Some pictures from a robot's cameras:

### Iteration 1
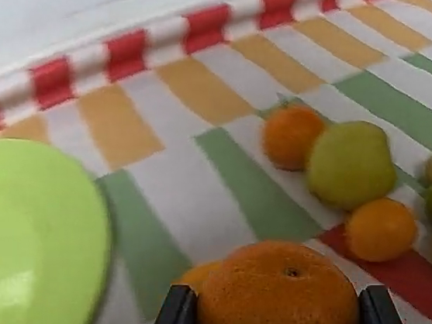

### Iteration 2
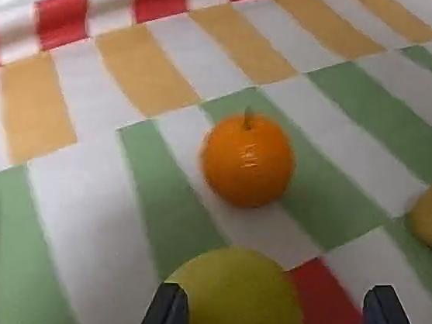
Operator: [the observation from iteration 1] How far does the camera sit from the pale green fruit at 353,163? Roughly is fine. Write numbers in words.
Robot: two hundred thirty-six millimetres
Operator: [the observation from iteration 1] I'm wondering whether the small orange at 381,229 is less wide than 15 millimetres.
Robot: nope
